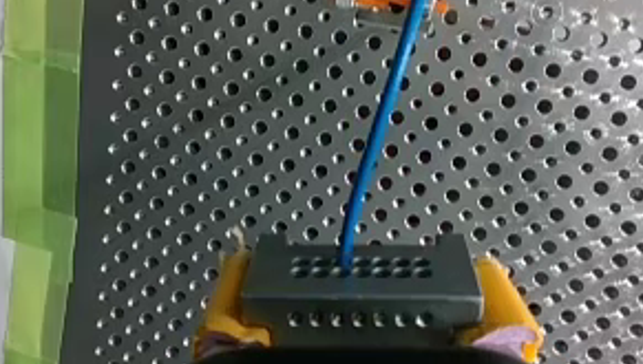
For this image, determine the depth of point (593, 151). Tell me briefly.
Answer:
37 cm.
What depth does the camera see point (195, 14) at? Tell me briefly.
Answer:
Depth: 39 cm.
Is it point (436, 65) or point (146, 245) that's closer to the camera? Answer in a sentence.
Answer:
Point (436, 65) is nearer the lens.
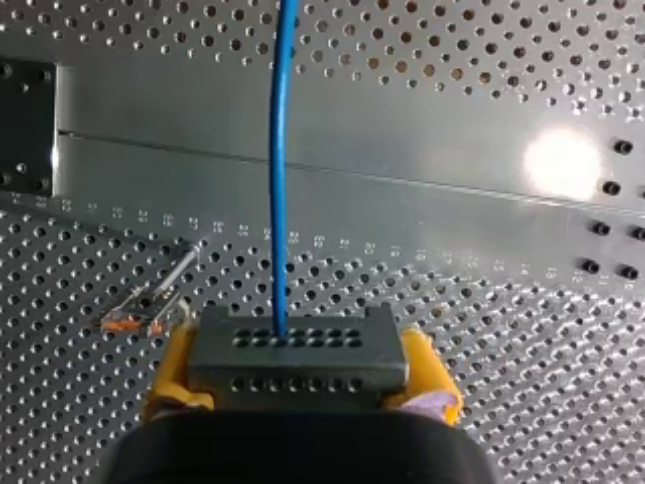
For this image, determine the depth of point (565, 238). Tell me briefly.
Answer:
47 cm.
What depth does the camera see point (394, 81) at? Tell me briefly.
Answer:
Depth: 45 cm.
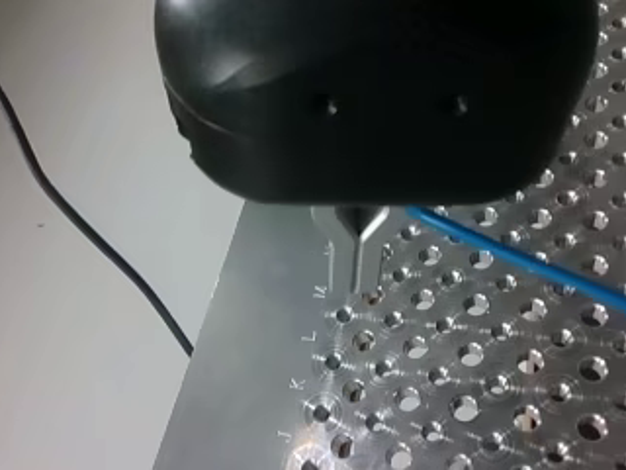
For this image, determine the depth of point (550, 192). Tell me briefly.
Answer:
24 cm.
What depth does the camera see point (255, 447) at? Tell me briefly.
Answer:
Depth: 22 cm.
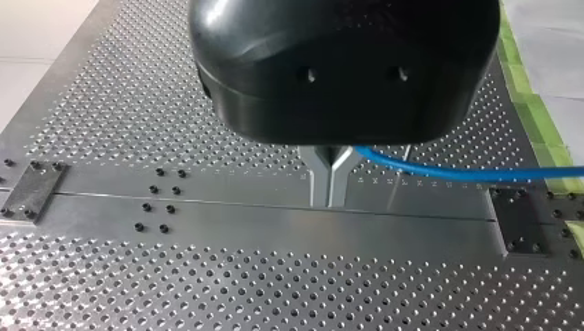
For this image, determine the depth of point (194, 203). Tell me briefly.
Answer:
55 cm.
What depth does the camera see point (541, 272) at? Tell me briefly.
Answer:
Depth: 49 cm.
